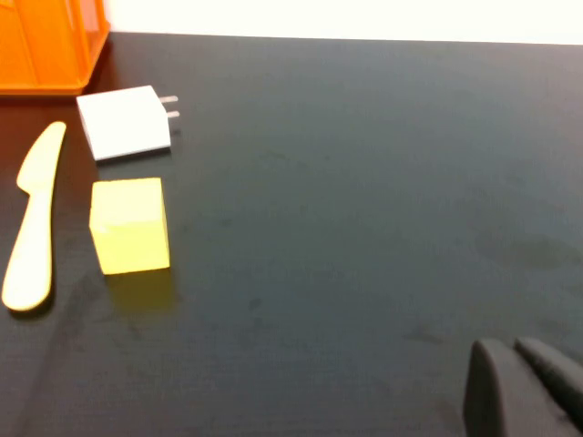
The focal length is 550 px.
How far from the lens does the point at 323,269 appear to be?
320 mm

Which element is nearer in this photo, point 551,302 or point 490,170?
point 551,302

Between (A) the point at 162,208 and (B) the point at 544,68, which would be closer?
(A) the point at 162,208

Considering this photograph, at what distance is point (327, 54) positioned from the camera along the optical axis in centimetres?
54.3

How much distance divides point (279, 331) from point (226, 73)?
29.4 centimetres

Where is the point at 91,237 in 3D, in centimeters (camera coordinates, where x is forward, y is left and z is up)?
(32.6, 11.6, -0.4)

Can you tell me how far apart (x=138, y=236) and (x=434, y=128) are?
0.869 ft

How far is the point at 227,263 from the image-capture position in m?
0.318

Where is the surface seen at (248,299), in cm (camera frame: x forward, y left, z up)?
(29.8, 2.2, -3.8)

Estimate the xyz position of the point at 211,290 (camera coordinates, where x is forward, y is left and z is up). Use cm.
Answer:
(30.1, 4.3, -3.3)

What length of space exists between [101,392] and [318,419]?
9.8 centimetres

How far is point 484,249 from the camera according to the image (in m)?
0.342

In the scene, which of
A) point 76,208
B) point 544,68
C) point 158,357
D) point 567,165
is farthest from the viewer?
point 544,68

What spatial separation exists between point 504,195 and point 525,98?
0.159 meters

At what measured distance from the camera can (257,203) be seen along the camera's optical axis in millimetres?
361

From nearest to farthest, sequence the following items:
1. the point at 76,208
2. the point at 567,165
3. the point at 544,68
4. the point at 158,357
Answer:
the point at 158,357
the point at 76,208
the point at 567,165
the point at 544,68

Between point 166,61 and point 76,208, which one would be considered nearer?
point 76,208

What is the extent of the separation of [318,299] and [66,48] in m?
0.283

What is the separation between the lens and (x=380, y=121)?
0.452m

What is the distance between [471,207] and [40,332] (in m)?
0.272

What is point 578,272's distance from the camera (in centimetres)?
33.2

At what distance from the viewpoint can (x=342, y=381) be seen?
0.264m

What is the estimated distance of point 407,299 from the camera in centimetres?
30.7
